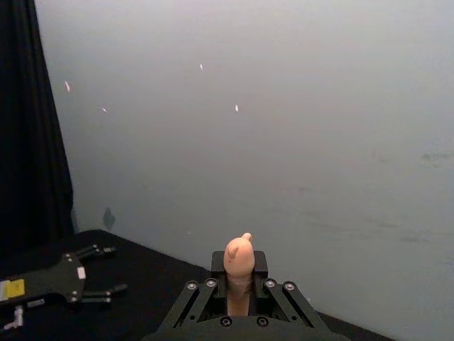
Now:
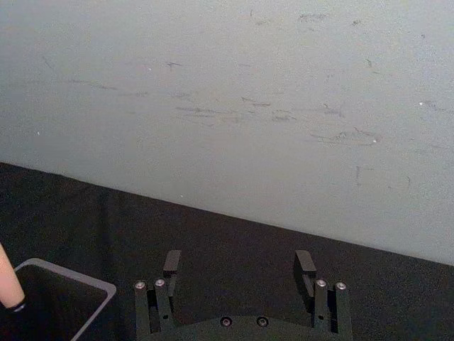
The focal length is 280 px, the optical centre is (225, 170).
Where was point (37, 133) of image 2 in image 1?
[188, 231]
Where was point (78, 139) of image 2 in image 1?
[219, 239]
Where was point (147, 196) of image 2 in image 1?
hidden
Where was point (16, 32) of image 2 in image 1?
[185, 162]
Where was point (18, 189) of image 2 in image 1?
[174, 278]
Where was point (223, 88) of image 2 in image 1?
[348, 209]
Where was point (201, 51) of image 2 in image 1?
[328, 180]
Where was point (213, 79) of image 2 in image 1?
[340, 202]
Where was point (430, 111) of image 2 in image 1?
out of view
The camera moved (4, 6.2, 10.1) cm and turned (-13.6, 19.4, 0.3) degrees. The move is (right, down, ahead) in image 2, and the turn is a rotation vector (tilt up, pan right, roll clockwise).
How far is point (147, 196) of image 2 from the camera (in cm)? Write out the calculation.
Match in image 1: hidden, so can't triangulate
Estimated depth ≈ 49.2 cm
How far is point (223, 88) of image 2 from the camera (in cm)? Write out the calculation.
Match in image 1: (348, 209)
Lens distortion: small
Without the rotation = (348, 209) rotated by (13.6, -19.4, -0.3) degrees = (246, 141)
Shift in y = 141 - 88 = 53 px
Pixels from centre = 141 - 170 = -29 px
Depth = (focal length × move down - pixels from centre × move ahead) / shift = (280 × 6.2 - (-29) × 10.1) / 53 = (1736 - (-292.9)) / 53 = 2028.9 / 53 = 38.3 cm
